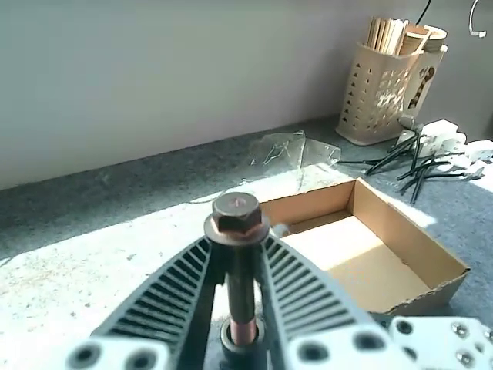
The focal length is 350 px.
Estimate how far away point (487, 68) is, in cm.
87.1
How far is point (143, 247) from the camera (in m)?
0.37
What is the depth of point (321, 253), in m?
0.38
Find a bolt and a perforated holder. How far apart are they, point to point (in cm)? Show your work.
Bolt: pixel (236, 212), depth ≈ 11.1 cm
Perforated holder: pixel (379, 76), depth ≈ 52.8 cm
Offset in the image plane ≈ 26.8 cm
Depth offset = 52.8 − 11.1 = 41.7 cm
Distance = √(offset in the image plane² + depth offset²) = √(26.8² + 41.7²) = 49.6 cm
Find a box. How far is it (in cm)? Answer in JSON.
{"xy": [347, 227], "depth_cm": 41.6}
